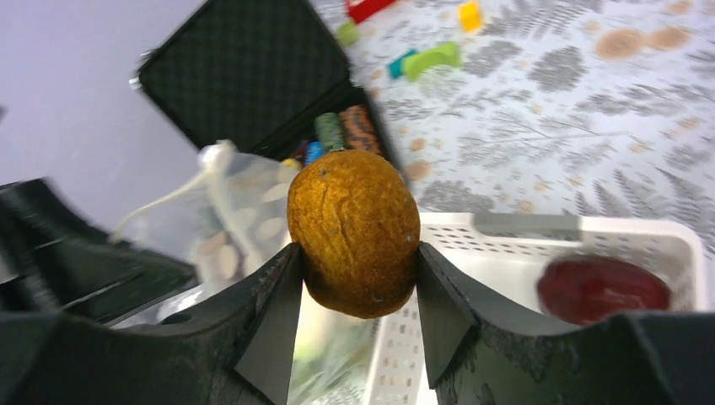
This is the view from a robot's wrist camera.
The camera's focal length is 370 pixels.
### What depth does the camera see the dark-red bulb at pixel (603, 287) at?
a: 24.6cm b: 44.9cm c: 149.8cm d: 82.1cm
a

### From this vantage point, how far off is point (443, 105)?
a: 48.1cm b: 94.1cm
a

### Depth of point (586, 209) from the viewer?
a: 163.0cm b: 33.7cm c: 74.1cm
b

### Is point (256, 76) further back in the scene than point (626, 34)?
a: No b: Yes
b

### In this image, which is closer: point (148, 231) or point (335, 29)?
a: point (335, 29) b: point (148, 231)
b

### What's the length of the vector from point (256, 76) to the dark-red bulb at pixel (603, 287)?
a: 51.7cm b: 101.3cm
a

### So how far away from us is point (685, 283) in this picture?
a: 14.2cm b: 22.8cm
b

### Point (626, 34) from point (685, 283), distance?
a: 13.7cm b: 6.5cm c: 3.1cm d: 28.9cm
d

